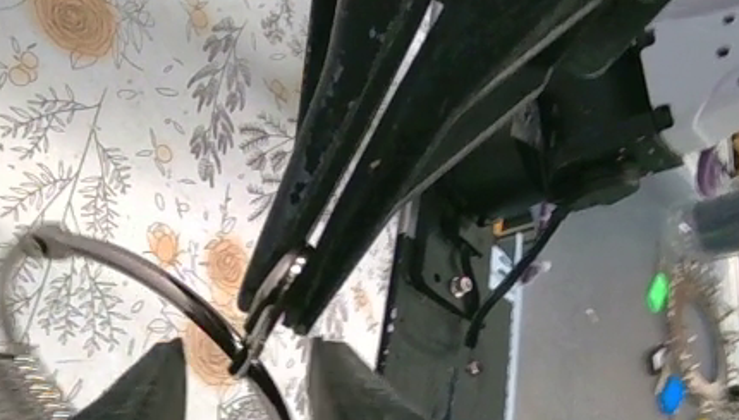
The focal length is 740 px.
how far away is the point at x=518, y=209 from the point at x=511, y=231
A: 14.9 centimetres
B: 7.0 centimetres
B
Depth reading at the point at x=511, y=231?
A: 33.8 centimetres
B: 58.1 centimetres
B
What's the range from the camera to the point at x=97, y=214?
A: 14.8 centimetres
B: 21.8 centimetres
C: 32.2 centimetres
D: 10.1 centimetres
C
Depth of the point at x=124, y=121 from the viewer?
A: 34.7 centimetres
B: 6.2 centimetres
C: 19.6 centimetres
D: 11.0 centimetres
A
